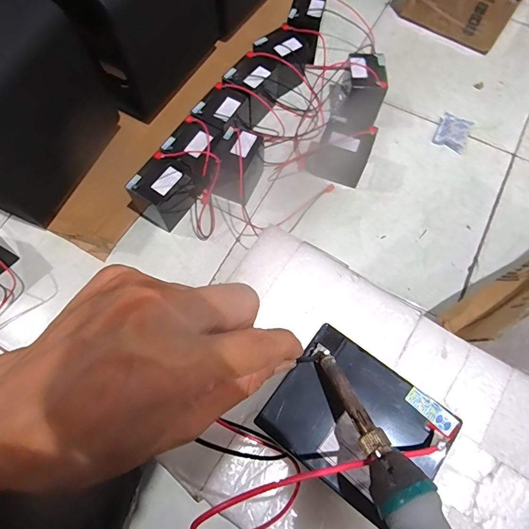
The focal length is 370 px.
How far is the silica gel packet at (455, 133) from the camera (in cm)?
77.7
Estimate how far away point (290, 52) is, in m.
0.752
